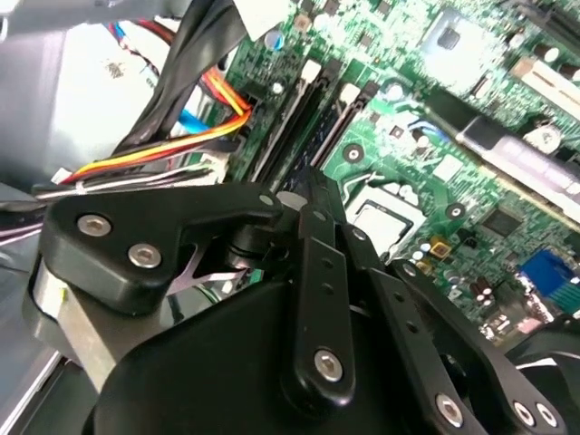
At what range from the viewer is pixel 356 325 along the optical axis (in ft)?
0.297

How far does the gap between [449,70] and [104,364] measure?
187 millimetres

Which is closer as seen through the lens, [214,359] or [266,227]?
[214,359]

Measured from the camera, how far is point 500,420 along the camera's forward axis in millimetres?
78

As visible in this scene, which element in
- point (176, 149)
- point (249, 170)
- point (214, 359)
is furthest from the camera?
point (249, 170)

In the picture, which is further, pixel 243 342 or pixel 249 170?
pixel 249 170

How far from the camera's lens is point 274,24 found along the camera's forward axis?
0.106m

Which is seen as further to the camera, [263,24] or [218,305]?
[263,24]

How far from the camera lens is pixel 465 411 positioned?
0.224 ft

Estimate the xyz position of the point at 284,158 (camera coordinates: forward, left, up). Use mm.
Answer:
(198, 3, 31)

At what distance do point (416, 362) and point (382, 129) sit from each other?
144 mm

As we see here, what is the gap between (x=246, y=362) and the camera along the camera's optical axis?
66 millimetres

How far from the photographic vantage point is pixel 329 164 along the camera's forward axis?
0.206 m

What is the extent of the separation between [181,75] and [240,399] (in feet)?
0.341

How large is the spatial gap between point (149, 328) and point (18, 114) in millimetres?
215

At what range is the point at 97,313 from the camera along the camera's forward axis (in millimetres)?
70

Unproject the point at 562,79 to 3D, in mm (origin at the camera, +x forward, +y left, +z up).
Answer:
(165, -127, 63)

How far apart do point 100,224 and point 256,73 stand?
0.130 meters

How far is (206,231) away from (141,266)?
1.14 inches

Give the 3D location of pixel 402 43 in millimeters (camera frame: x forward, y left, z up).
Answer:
(171, -55, 82)

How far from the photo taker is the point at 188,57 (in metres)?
0.120

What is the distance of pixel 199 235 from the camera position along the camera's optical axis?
9.7 centimetres

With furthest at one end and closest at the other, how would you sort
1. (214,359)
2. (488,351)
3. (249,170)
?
(249,170)
(488,351)
(214,359)
